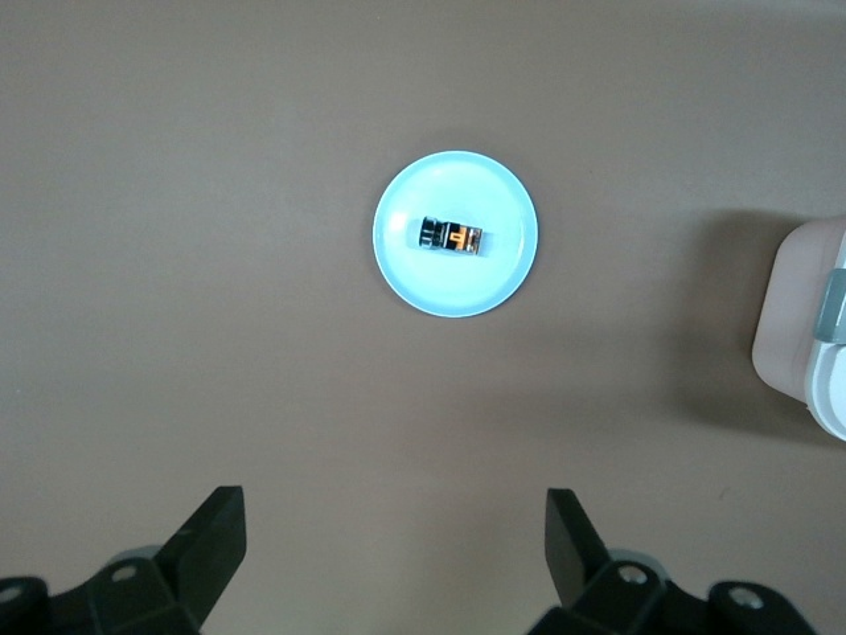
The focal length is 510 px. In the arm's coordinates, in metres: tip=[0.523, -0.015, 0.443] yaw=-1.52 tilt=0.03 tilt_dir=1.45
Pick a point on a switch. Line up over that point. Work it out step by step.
Switch: pixel (451, 237)
Where the gripper would land: (429, 343)
Offset right in the picture: about 0.026 m
Offset up in the picture: about 0.122 m
Picture right, in the arm's axes = (cos(yaw), sin(yaw)) = (cos(-1.52), sin(-1.52)) = (0.051, -0.999)
Picture up, in the arm's axes = (-sin(yaw), cos(yaw)) = (0.999, 0.051)
Move = offset right * picture right + offset up * picture up = 0.026 * (0.051, -0.999) + 0.122 * (0.999, 0.051) = (0.123, -0.020) m
Target = tip + move = (0.523, -0.015) + (0.123, -0.020) = (0.646, -0.035) m
Length of the move = sqrt(0.123^2 + (-0.020)^2) = 0.125 m
Lined up before moving (within 0.02 m)? 0.125 >= 0.02, so no
